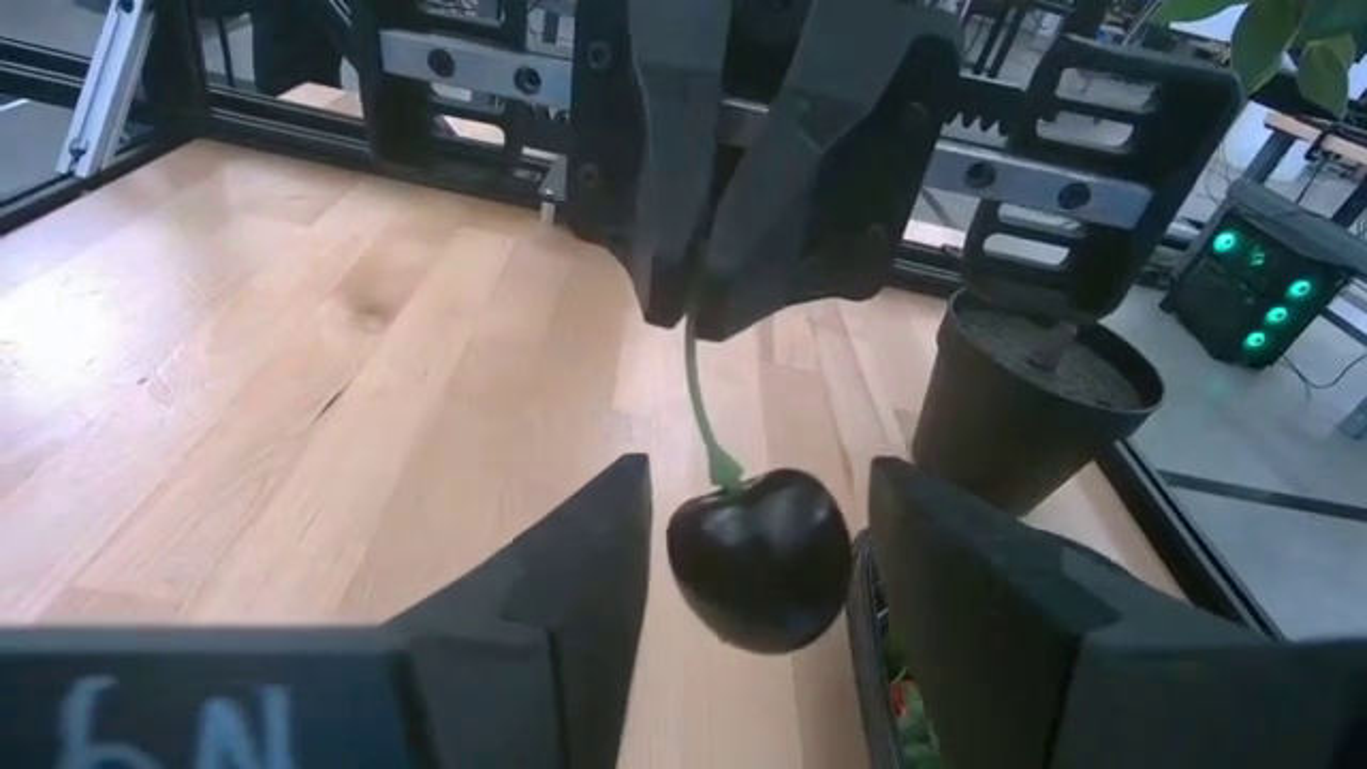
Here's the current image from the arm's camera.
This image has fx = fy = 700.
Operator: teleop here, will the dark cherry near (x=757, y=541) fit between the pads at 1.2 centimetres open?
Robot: No
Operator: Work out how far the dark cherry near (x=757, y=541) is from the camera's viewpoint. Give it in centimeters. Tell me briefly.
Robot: The z-distance from the camera to the dark cherry near (x=757, y=541) is 9.5 centimetres.
